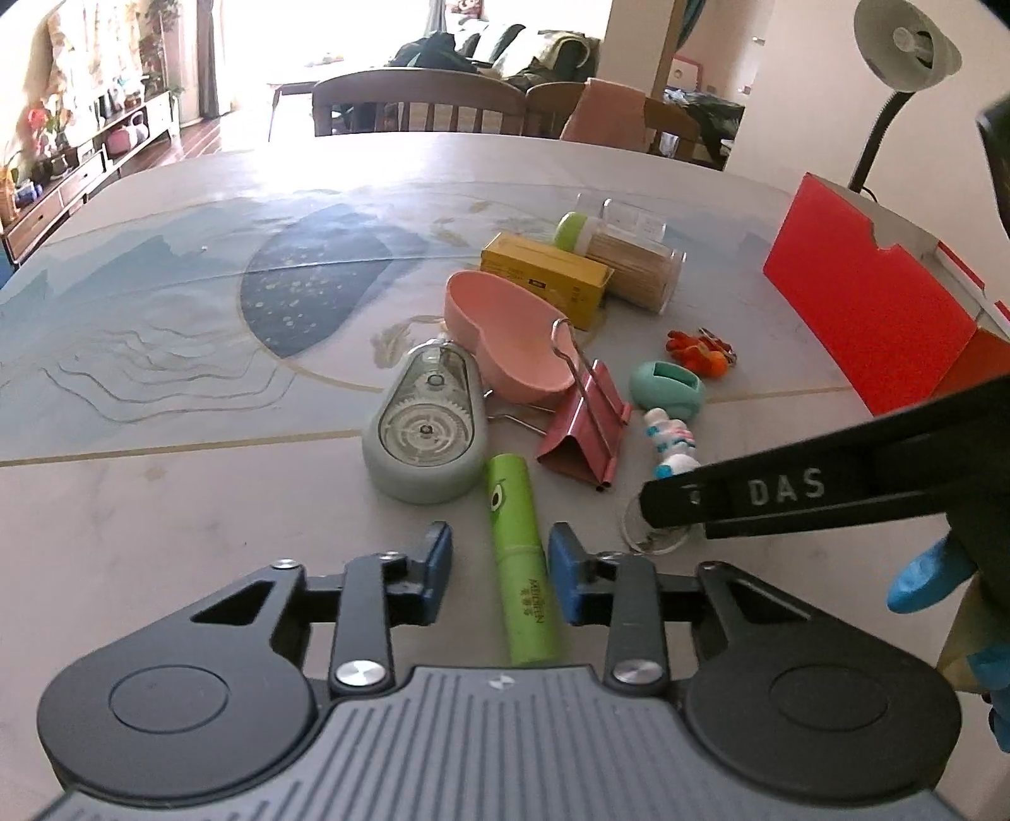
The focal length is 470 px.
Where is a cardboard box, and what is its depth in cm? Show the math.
Pixel: (569, 280)
Edges: (482, 252), (599, 300)
Size in the image = √((599 − 482)² + (300 − 252)²) = 126 px
True size ≈ 7.0 cm
Distance from the camera = focal length × true size ÷ size in the image = 470 × 7.0 ÷ 126 = 26.1 cm
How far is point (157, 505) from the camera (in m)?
0.158
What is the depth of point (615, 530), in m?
0.181
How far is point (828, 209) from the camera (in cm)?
27.7
